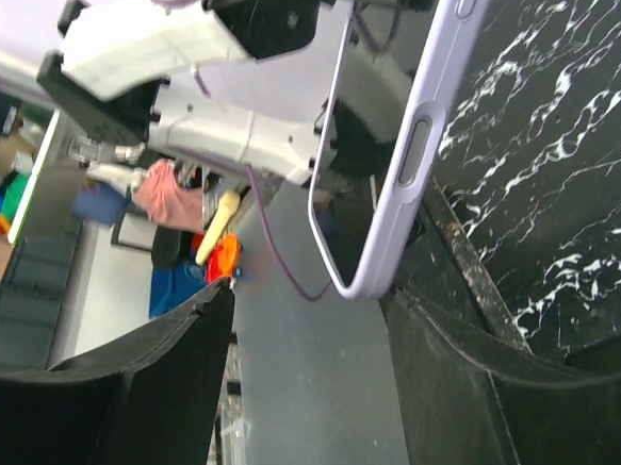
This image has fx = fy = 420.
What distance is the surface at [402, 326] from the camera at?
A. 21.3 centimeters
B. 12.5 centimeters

B

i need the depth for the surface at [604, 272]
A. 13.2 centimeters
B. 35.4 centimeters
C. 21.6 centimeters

B

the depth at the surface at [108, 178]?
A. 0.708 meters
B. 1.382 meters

B

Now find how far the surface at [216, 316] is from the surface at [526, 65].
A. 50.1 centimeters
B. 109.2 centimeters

A

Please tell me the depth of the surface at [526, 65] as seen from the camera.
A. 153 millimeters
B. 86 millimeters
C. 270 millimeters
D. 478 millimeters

D

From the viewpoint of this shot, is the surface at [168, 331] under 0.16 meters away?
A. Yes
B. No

A

